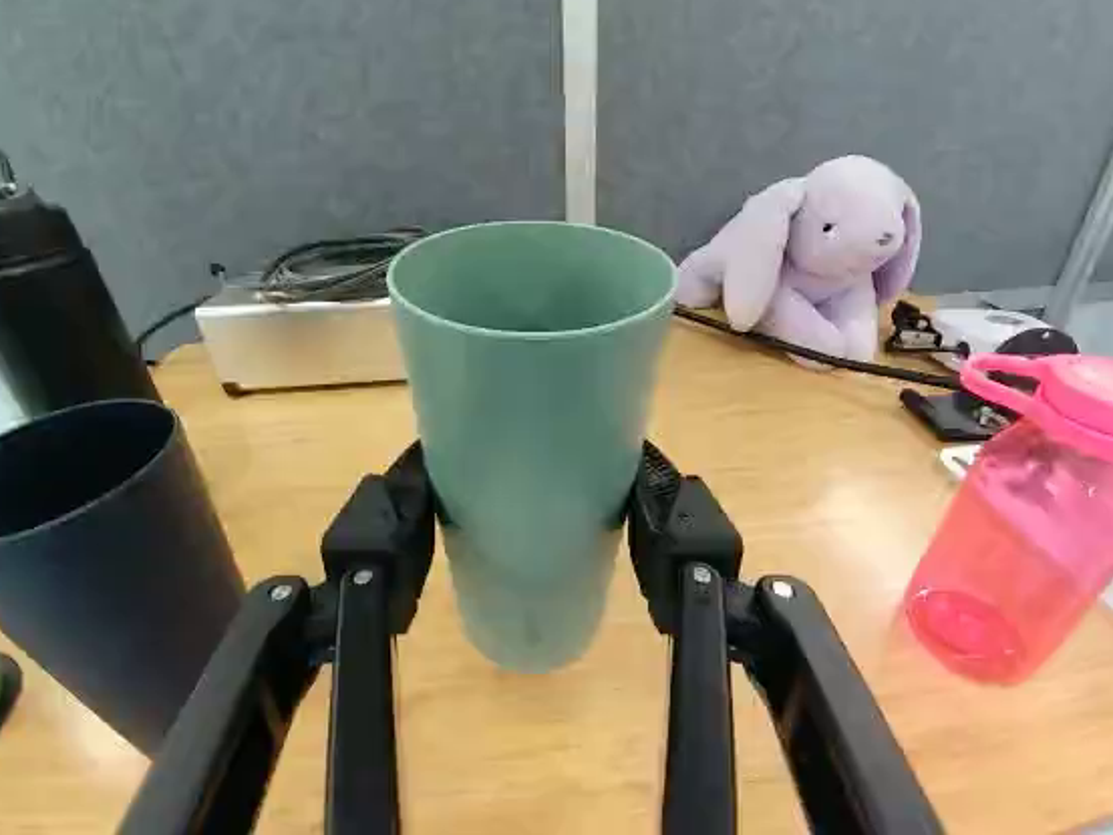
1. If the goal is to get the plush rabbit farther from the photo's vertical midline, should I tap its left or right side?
left
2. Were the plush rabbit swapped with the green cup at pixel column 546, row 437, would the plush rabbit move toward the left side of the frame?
yes
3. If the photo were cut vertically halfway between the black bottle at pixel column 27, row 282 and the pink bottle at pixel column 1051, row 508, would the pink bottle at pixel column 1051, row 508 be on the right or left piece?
right
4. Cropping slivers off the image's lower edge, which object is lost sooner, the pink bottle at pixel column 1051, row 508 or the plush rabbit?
the pink bottle
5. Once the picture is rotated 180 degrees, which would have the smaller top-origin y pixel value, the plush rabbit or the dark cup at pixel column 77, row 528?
the dark cup
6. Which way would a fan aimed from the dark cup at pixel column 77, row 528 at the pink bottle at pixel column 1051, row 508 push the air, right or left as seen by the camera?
right
